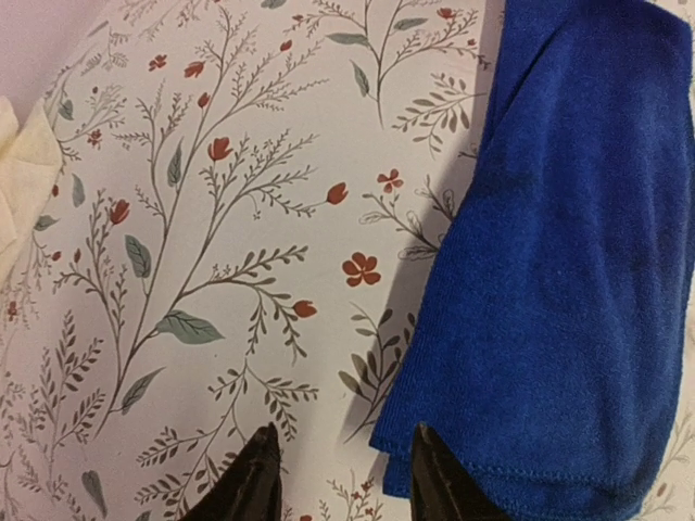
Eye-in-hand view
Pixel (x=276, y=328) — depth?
166 millimetres

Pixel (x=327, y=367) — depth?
159 millimetres

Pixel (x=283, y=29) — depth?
210 millimetres

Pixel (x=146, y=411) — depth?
166 millimetres

